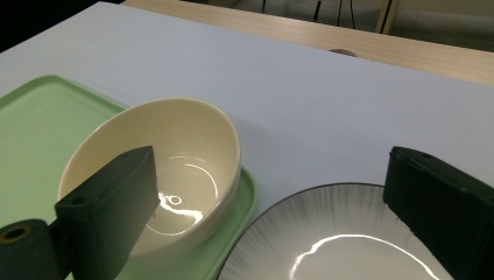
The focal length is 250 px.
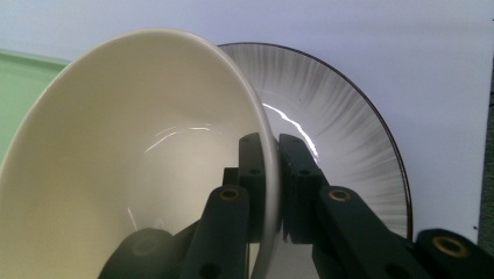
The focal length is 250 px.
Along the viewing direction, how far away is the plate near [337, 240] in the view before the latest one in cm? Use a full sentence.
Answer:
The estimated depth of the plate near [337, 240] in the view before the latest one from the camera is 17.3 centimetres.
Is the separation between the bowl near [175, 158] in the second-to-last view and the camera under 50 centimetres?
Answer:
yes
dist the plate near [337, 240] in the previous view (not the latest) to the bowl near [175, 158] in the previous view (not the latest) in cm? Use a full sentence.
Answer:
The bowl near [175, 158] in the previous view (not the latest) lies at a distance from the plate near [337, 240] in the previous view (not the latest) of about 15.1 centimetres.
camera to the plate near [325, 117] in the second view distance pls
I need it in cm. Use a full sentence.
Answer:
The plate near [325, 117] in the second view appears at a camera distance of 14.1 centimetres.
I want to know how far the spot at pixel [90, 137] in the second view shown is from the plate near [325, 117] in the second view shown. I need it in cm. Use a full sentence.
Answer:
A straight line from the spot at pixel [90, 137] in the second view shown to the plate near [325, 117] in the second view shown would be 13.2 centimetres long.
